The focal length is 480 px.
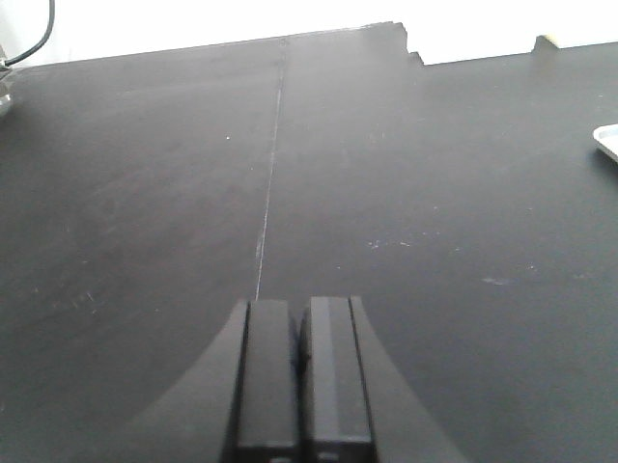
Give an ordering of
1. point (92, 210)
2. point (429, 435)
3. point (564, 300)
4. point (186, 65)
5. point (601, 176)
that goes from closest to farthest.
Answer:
point (429, 435), point (564, 300), point (601, 176), point (92, 210), point (186, 65)

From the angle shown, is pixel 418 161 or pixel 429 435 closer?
pixel 429 435

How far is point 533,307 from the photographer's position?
10.72 inches

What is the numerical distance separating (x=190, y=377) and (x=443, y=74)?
0.540 meters

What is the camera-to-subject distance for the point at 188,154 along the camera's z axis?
0.478 m

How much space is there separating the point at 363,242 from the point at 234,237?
0.319 ft

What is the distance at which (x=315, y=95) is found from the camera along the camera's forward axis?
22.00 inches

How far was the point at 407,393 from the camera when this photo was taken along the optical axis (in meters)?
0.081

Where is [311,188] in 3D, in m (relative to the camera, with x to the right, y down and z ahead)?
(0.010, -0.020, 0.400)

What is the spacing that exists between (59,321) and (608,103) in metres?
0.501

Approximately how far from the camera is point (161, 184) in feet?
1.430

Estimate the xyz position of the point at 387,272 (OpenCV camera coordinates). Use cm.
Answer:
(5.8, 4.0, 30.9)

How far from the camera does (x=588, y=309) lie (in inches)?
10.49

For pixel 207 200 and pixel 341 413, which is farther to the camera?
pixel 207 200

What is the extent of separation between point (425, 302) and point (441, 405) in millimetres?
66

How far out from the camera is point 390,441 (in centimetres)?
7.0

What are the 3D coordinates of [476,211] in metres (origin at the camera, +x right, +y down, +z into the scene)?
(0.129, 0.000, 0.348)

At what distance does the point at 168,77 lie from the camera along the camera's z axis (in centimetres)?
67.3

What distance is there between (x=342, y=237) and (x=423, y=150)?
13.6 centimetres

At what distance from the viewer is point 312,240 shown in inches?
13.57

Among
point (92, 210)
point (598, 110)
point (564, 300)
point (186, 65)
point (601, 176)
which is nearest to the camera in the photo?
point (564, 300)

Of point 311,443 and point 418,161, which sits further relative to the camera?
point 418,161

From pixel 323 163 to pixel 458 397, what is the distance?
244mm
